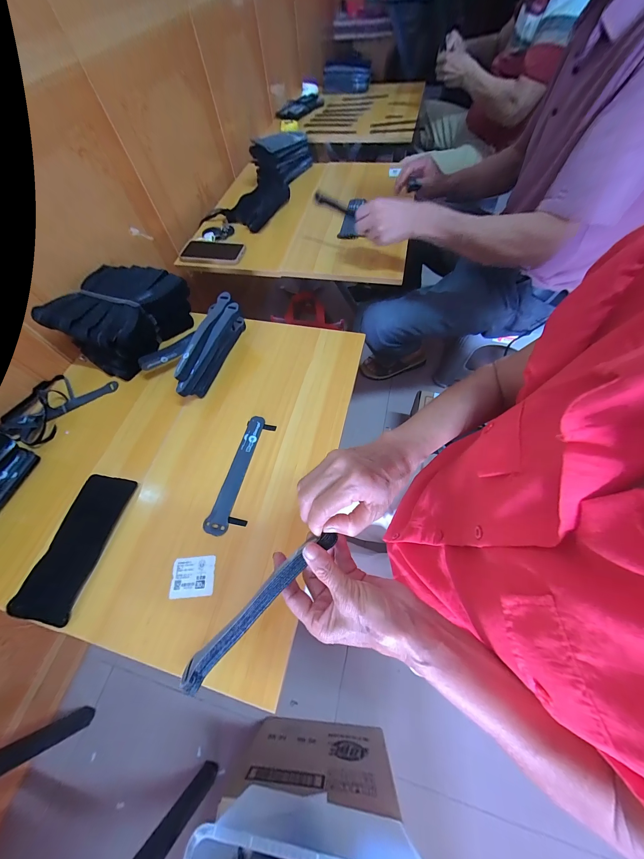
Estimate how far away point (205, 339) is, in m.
0.49
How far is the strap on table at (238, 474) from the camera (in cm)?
44.5
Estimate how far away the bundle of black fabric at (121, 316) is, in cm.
56.0
